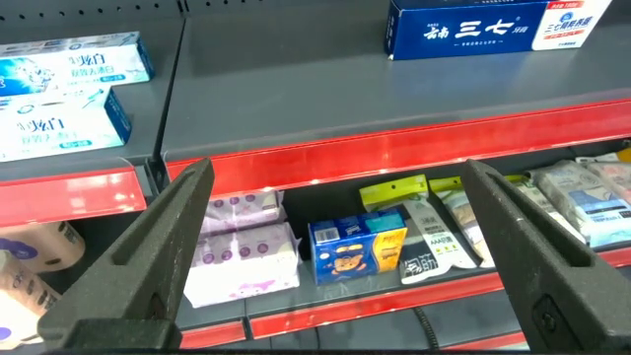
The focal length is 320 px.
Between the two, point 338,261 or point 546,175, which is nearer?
point 338,261

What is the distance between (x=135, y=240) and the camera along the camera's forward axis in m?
0.089

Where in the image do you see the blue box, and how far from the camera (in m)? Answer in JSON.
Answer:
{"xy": [498, 28], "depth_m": 0.355}

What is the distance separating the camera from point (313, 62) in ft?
1.235

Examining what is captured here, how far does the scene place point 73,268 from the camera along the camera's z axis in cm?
66.2

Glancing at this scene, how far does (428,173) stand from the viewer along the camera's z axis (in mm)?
808

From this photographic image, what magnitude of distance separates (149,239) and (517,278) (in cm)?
10.5

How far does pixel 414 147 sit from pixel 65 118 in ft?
0.980

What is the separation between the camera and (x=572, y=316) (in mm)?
72

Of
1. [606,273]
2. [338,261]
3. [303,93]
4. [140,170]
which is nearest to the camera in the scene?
[606,273]

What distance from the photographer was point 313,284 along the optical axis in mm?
631

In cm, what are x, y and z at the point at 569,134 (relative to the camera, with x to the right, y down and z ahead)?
(25.3, -4.8, 32.3)

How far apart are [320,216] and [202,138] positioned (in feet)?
1.630

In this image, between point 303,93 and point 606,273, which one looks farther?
point 303,93

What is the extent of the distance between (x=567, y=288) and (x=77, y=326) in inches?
4.15

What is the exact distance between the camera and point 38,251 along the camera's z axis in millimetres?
605

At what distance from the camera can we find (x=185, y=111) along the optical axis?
0.316m

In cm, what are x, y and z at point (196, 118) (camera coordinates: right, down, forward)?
(-11.4, -6.0, 30.6)
